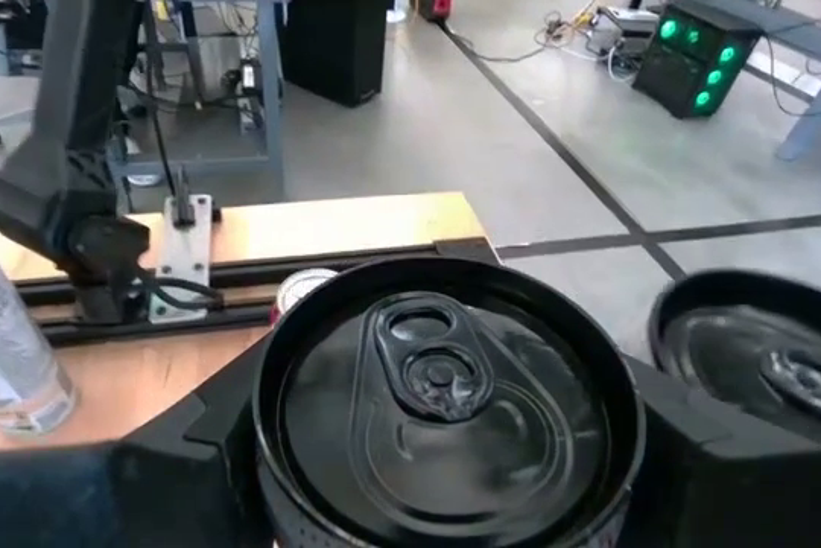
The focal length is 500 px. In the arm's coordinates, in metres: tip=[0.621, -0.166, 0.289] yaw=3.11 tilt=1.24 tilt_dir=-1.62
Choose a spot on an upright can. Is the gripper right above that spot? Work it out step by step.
Upright can: pixel (440, 379)
Going straight down, the gripper lands at: (416, 357)
Offset right in the image ≈ 0.000 m
Offset up in the image ≈ -0.020 m
Image right, in the arm's axes = (cos(yaw), sin(yaw)) = (cos(3.11), sin(3.11)) = (-1.000, 0.032)
Image up, in the arm's axes = (-sin(yaw), cos(yaw)) = (-0.032, -1.000)
Move = offset right * image right + offset up * image up = 0.000 * (-1.000, 0.032) + (-0.020) * (-0.032, -1.000) = (0.001, 0.020) m
New position = tip + move = (0.621, -0.166) + (0.001, 0.020) = (0.622, -0.146) m
Distance to move = sqrt(0.001^2 + 0.020^2) = 0.02002 m
Lined up (within 0.02 m)? 0.02002 >= 0.02, so no
